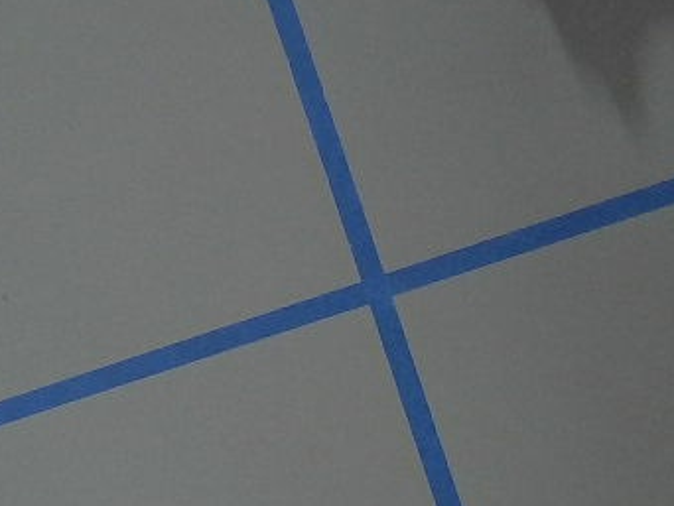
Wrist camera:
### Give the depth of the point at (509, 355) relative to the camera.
About 38.6cm.

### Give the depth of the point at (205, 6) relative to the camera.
About 39.6cm.

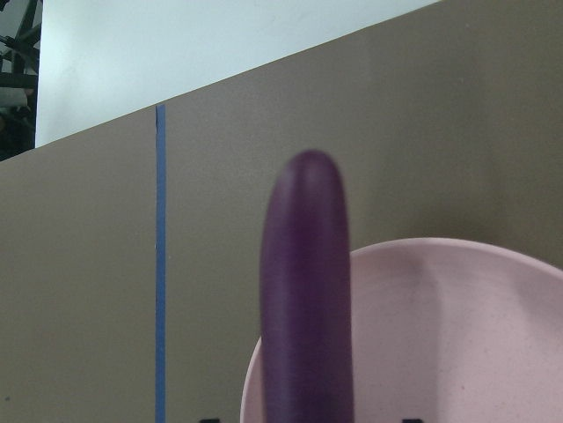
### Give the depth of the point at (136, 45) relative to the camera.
About 51.6cm.

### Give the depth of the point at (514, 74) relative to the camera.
About 19.9cm.

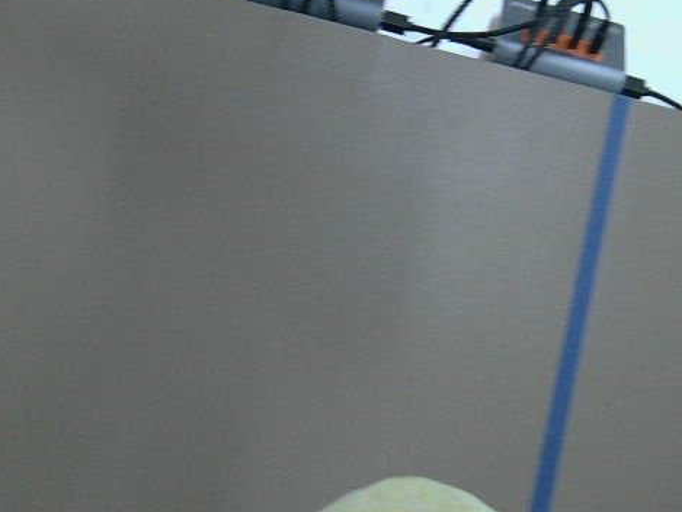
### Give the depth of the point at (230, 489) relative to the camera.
About 29.4cm.

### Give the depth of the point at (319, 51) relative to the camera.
About 35.6cm.

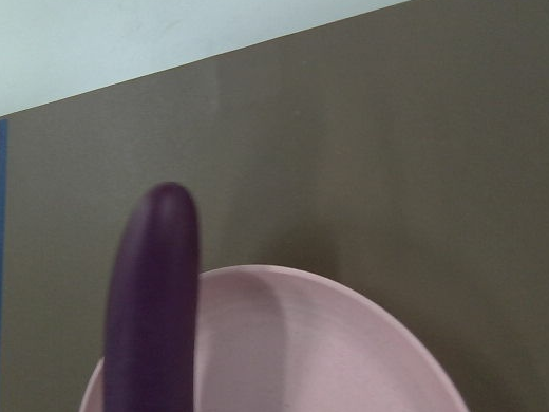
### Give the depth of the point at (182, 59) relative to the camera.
About 41.8cm.

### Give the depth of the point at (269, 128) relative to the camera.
About 27.4cm.

